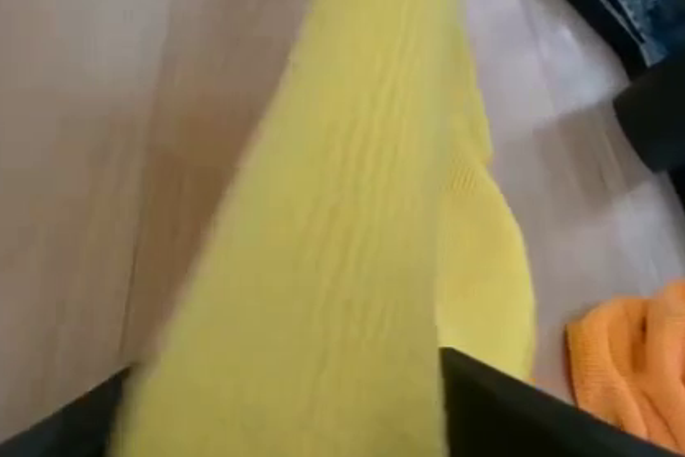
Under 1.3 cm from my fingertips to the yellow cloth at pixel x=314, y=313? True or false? false
